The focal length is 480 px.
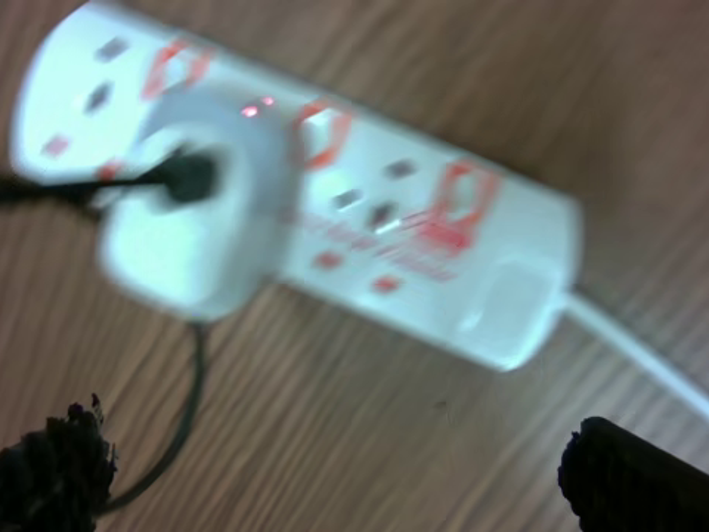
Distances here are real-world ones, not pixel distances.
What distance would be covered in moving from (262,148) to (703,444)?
0.707ft

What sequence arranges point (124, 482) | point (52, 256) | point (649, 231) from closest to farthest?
point (649, 231) → point (52, 256) → point (124, 482)

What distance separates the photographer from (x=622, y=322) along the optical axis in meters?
0.19

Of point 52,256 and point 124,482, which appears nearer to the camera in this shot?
point 52,256

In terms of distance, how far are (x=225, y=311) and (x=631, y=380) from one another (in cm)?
16.6

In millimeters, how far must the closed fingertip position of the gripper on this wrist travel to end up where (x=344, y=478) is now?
141

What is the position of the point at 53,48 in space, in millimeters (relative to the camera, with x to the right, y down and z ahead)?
(-105, -76, 163)

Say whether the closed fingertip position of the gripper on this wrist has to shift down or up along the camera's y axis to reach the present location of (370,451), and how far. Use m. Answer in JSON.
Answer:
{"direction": "down", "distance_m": 0.049}

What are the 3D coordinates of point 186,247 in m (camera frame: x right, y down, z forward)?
(-0.050, -0.005, 0.141)

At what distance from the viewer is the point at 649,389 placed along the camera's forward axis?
0.20m

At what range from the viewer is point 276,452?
221 millimetres

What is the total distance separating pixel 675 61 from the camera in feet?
0.57

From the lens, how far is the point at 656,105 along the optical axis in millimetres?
176

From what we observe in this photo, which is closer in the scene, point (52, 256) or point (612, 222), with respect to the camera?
point (612, 222)

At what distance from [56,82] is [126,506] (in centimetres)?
19.6

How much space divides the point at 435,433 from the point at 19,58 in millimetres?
235

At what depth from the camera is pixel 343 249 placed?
171 millimetres

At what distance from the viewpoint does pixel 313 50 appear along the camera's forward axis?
0.18 m

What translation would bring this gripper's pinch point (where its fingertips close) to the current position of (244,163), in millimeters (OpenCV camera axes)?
(-29, -63, 37)

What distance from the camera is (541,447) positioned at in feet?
0.69

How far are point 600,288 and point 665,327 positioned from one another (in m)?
0.03

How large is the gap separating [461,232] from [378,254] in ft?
0.10

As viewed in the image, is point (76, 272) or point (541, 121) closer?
point (541, 121)

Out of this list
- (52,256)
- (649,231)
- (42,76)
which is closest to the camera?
(42,76)

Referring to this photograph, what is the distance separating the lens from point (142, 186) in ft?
0.36

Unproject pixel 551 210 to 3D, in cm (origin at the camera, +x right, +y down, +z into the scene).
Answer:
(6.8, -1.9, 16.6)

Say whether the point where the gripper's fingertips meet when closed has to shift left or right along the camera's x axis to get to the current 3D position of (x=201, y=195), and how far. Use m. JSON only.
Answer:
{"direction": "left", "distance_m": 0.040}
